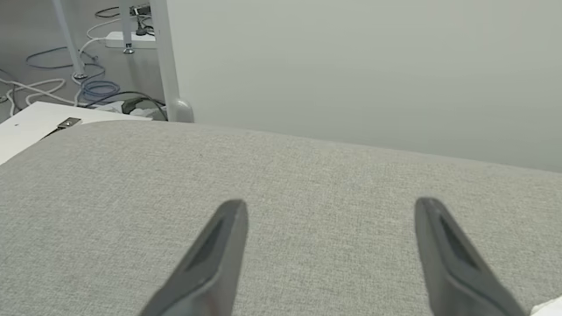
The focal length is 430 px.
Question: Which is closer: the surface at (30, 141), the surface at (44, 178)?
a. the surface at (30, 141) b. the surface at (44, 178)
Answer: b.

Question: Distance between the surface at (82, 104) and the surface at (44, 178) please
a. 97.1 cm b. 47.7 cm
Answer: a.

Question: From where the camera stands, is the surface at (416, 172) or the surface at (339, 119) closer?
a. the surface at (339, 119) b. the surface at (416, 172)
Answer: b.

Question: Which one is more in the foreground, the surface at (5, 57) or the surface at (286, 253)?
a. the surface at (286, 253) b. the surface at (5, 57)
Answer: a.

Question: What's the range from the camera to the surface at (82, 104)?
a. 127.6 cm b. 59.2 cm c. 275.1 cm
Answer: a.

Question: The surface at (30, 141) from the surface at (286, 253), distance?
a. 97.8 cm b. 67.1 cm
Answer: b.

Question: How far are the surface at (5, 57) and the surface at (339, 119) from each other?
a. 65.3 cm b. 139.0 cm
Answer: b.

